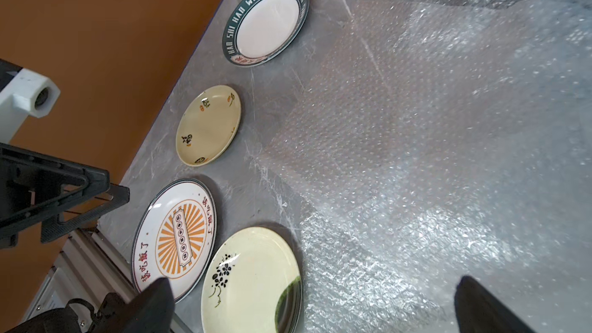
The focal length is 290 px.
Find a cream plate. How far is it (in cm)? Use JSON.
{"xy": [209, 125], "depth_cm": 53.8}
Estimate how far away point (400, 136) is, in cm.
37.0
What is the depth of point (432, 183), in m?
0.33
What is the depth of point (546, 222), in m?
0.27
